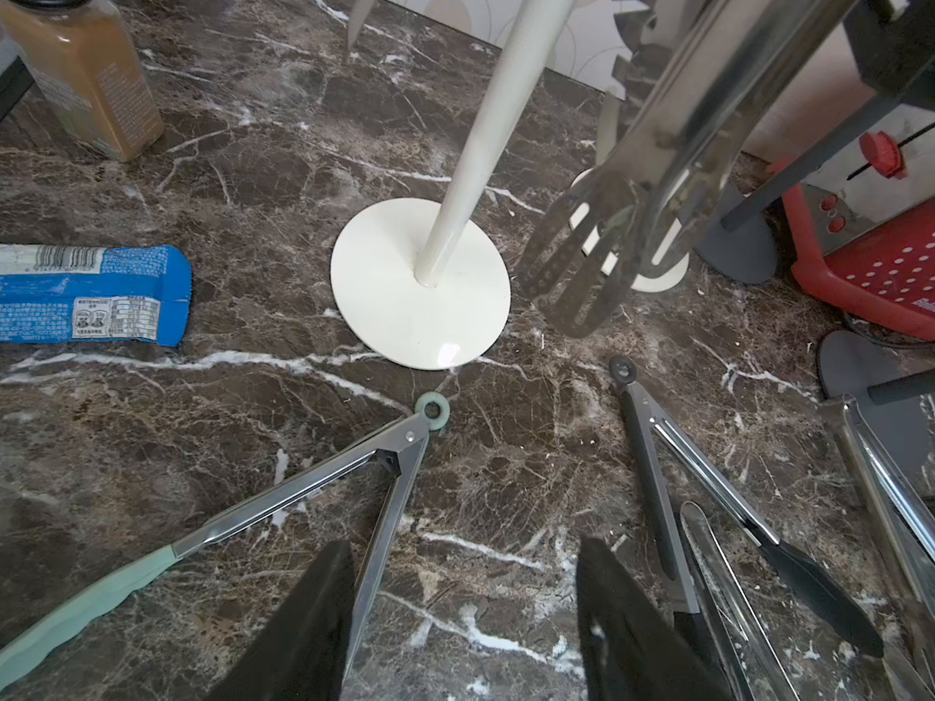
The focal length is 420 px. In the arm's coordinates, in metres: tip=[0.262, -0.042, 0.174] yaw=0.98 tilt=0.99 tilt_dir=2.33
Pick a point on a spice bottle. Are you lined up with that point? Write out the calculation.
Spice bottle: at (78, 66)
Going straight down, the gripper lands at: (375, 563)
Gap right in the picture ≈ -0.190 m
Gap up in the picture ≈ 0.226 m
Picture right, in the arm's axes = (cos(yaw), sin(yaw)) = (cos(0.98), sin(0.98)) = (0.557, 0.830)
Picture up, in the arm's axes = (-sin(yaw), cos(yaw)) = (-0.830, 0.557)
Move = gap right · picture right + gap up · picture up = -0.190 · (0.557, 0.830) + 0.226 · (-0.830, 0.557) = (-0.293, -0.032) m
New position = tip + move = (0.262, -0.042) + (-0.293, -0.032) = (-0.031, -0.074) m
Length of the move = √((-0.293)² + (-0.032)²) = 0.295 m
Lined up (within 0.02 m)? 0.295 ≥ 0.02, so no
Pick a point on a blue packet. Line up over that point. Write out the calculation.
Blue packet: at (33, 298)
Going straight down, the gripper lands at: (375, 563)
Gap right in the picture ≈ -0.195 m
Gap up in the picture ≈ 0.120 m
Picture right, in the arm's axes = (cos(yaw), sin(yaw)) = (cos(0.98), sin(0.98)) = (0.557, 0.830)
Picture up, in the arm's axes = (-sin(yaw), cos(yaw)) = (-0.830, 0.557)
Move = gap right · picture right + gap up · picture up = -0.195 · (0.557, 0.830) + 0.120 · (-0.830, 0.557) = (-0.208, -0.095) m
New position = tip + move = (0.262, -0.042) + (-0.208, -0.095) = (0.054, -0.137) m
Length of the move = √((-0.208)² + (-0.095)²) = 0.229 m
Lined up to begin with (within 0.02 m)? 0.229 ≥ 0.02, so no
